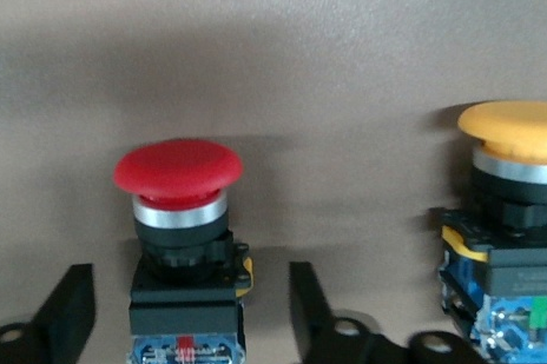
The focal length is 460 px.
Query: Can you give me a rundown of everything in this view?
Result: Two mushroom-head push buttons, one red and one yellow-orange, sit against a plain greyish-beige surface, each with a silver collar and a dark body with a translucent blue section at the bottom. The yellow one is cut off by the right edge. Black gripper parts come into view along the bottom.
Query: How much do the fingers need to go left or right to get in line with the orange-capped button located at <525, 207>? Round it.
Result: right 10 cm
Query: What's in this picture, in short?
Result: A red and a yellow-orange mushroom-head push button on a plain greyish-beige surface, with black gripper parts at the bottom of the view.
